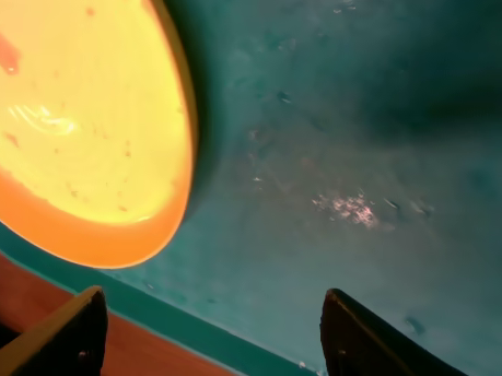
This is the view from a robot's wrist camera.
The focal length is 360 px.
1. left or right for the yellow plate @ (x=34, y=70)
left
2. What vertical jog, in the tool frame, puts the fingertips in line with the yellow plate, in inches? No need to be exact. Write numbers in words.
two inches up
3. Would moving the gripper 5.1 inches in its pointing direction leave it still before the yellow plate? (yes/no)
no
